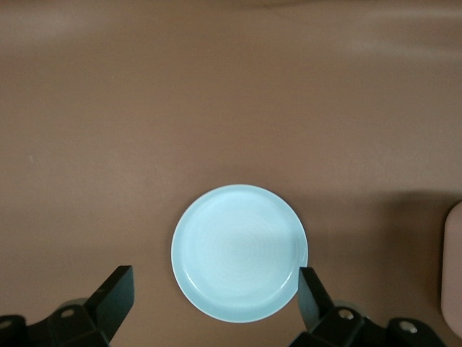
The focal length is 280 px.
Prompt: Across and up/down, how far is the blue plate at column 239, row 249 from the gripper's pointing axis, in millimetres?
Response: Move the gripper 18 mm right and 61 mm down.

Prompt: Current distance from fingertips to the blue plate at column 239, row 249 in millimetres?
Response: My estimate: 235 mm.

